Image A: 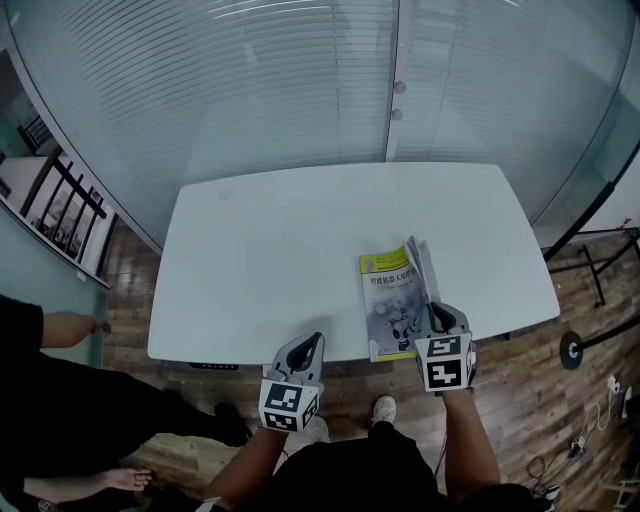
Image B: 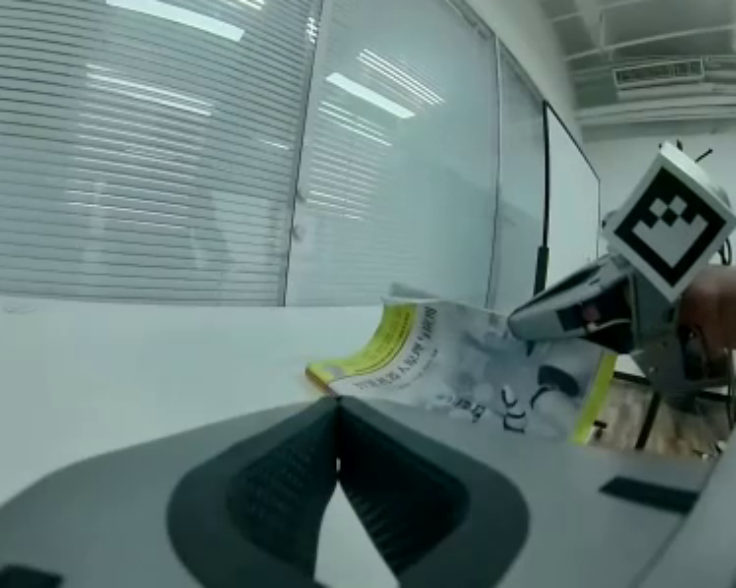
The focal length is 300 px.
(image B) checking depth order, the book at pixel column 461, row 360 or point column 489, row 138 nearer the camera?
The book at pixel column 461, row 360.

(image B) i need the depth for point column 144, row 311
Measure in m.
About 0.442 m.

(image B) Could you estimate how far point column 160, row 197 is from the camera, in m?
About 0.480 m.

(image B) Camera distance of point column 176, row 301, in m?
About 0.541 m.

